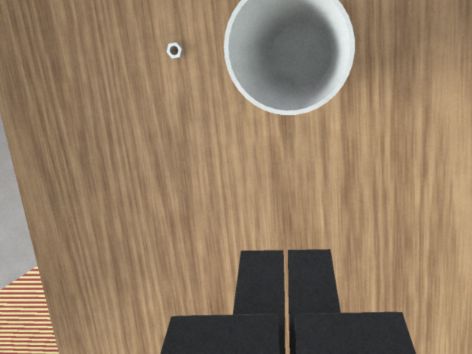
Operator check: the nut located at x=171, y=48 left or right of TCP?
left
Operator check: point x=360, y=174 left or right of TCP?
right
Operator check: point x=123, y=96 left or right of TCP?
left
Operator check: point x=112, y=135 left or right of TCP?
left
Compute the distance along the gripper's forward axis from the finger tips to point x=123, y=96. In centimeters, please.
29.6 cm
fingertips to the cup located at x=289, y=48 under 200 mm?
no
